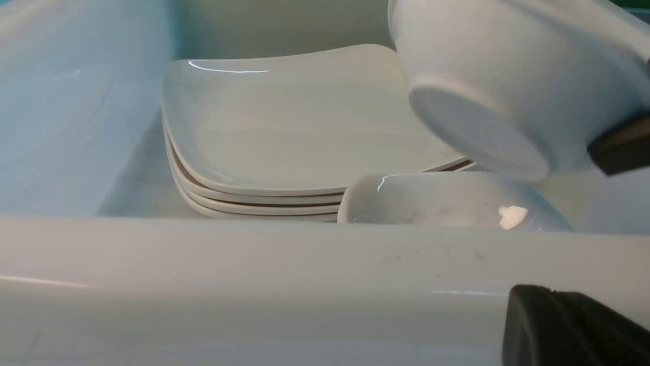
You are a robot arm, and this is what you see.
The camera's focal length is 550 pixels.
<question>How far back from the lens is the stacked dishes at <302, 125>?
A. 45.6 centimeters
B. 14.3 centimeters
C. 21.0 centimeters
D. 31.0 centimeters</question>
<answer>A</answer>
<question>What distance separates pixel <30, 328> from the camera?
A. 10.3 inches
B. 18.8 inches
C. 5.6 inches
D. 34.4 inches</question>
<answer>C</answer>
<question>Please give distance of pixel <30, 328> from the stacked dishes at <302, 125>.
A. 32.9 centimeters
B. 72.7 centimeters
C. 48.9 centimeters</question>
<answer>A</answer>
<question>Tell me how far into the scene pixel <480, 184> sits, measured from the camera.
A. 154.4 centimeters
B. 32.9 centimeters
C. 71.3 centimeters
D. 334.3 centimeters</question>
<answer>B</answer>
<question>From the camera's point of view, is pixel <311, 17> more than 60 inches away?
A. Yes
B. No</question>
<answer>B</answer>
